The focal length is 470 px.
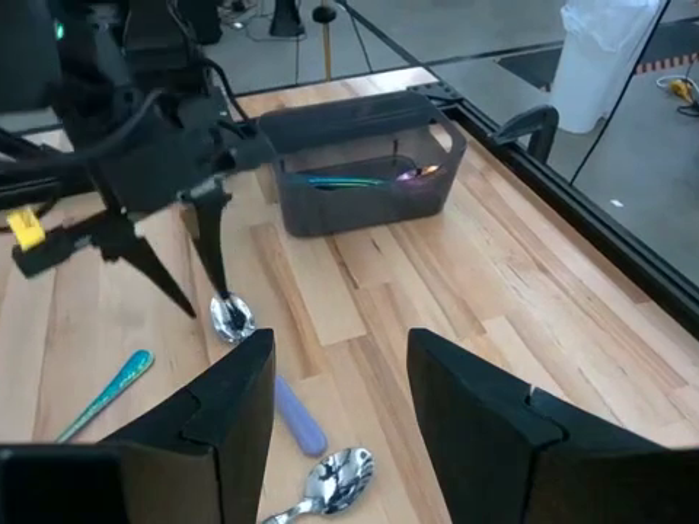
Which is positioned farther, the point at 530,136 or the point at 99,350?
the point at 530,136

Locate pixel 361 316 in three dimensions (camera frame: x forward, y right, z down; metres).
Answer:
(0.422, 0.010, 0.048)

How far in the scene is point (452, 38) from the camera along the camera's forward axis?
3.190 meters

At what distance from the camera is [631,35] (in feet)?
6.321

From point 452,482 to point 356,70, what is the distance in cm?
299.4

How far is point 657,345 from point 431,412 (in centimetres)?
39.4

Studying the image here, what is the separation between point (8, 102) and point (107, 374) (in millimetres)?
239

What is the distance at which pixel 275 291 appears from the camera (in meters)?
0.439

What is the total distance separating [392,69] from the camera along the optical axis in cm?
282.4

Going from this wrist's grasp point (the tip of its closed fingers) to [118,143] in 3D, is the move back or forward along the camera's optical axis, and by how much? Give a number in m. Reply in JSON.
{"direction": "forward", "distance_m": 0.133}

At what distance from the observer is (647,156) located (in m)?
2.170

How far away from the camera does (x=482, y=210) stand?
1.749 feet

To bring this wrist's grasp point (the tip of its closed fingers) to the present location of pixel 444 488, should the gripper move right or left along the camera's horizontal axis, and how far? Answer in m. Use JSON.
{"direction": "right", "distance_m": 0.018}

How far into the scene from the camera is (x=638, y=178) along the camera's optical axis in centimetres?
205.3

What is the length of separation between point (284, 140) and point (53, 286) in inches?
11.92

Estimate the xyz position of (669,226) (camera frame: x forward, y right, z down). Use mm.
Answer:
(1831, 1154, -129)

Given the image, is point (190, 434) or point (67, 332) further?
point (67, 332)

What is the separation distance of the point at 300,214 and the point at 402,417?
0.215 meters

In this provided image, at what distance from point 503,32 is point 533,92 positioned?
2.920 feet

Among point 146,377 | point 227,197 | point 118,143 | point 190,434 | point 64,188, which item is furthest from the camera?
point 64,188

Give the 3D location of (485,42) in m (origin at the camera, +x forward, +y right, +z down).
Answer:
(3.138, 0.865, -1.408)

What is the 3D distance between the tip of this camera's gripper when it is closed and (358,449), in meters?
0.229

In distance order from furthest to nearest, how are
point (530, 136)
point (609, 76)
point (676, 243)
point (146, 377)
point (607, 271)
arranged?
point (609, 76), point (676, 243), point (530, 136), point (607, 271), point (146, 377)

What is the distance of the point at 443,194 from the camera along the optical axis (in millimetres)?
508

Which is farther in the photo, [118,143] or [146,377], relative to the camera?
[146,377]

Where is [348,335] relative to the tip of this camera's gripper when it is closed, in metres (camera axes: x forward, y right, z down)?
(0.296, -0.002, 0.044)

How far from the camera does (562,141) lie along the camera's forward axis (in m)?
2.264
